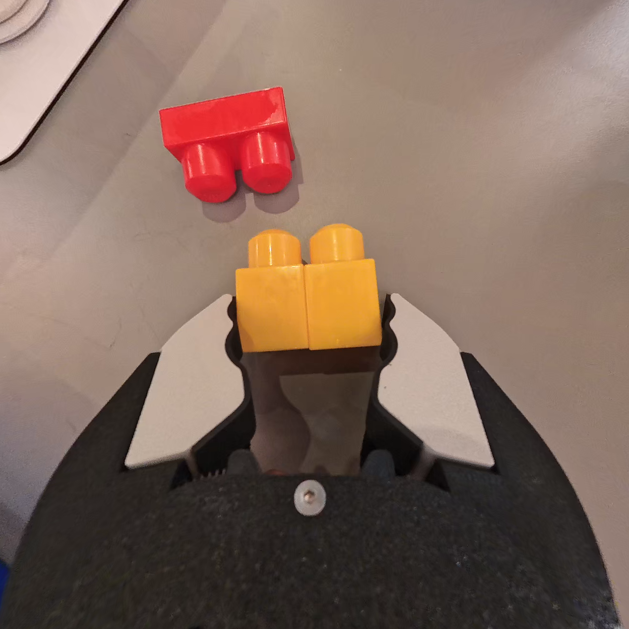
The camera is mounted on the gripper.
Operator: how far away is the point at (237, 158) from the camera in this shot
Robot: ~14.7 centimeters
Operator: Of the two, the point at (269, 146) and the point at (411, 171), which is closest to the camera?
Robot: The point at (269, 146)
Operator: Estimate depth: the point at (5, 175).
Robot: ~17.4 centimeters
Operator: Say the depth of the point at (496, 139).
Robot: ~15.2 centimeters
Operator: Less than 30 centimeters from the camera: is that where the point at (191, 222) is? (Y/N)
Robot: Y
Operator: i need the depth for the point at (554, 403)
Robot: ~13.1 centimeters
